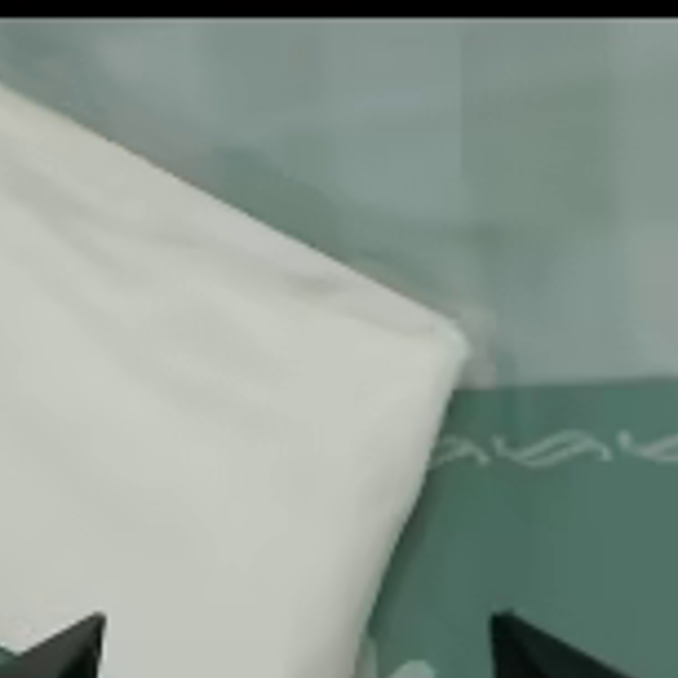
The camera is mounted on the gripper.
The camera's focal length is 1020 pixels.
If I'm looking through this camera, how far away is the spot at x=551, y=622?
[A] 2.993m
[B] 0.286m
[C] 1.368m
[D] 0.626m
Answer: [B] 0.286m
If I'm looking through this camera, how far away is the spot at x=392, y=423?
[A] 0.298m
[B] 0.583m
[C] 1.143m
Answer: [A] 0.298m
If I'm looking through this camera, how far away is the spot at x=68, y=671?
[A] 0.229m
[B] 0.163m
Answer: [B] 0.163m
If I'm looking through this camera, how far away is the spot at x=281, y=339?
[A] 0.184m
[B] 0.314m
Answer: [B] 0.314m
